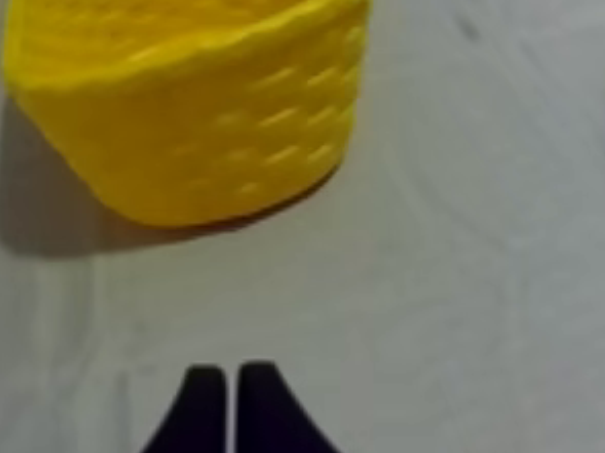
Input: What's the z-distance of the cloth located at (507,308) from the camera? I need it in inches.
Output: 13.9 in
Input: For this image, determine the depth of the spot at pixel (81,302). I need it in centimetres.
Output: 40.0 cm
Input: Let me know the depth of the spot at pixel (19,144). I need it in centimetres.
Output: 52.0 cm
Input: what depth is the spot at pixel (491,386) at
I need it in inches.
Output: 12.8 in
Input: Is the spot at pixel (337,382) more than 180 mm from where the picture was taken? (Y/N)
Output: Y
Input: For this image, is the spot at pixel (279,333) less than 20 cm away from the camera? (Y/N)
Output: N
